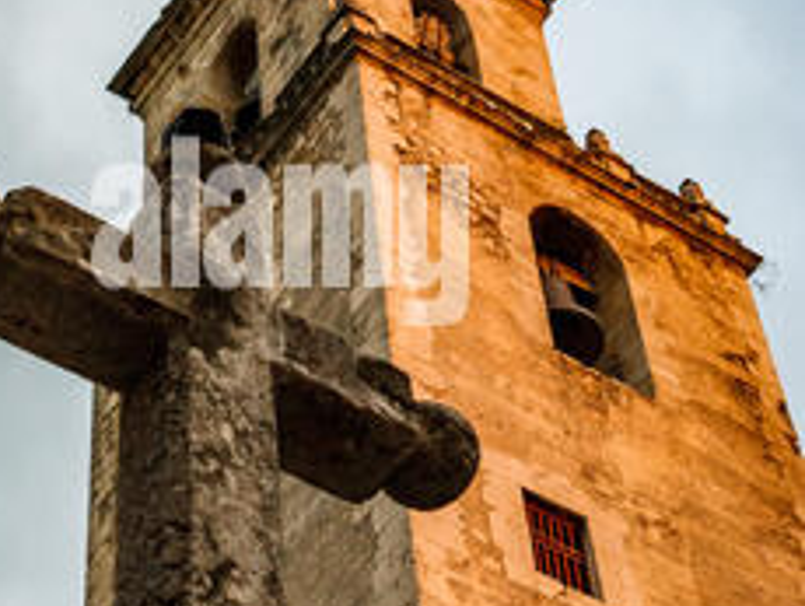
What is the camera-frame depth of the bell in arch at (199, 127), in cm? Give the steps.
Edge pixels: (163, 134), (227, 138)
Actual size across the view ≈ 23.3 cm
Size in pixels = √((227 − 163)² + (138 − 134)²) = 64 px
Focal length ≈ 1740 px
Distance from the camera = focal length × actual size / size in pixels = 1740 × 23.3 / 64 = 633.5 cm
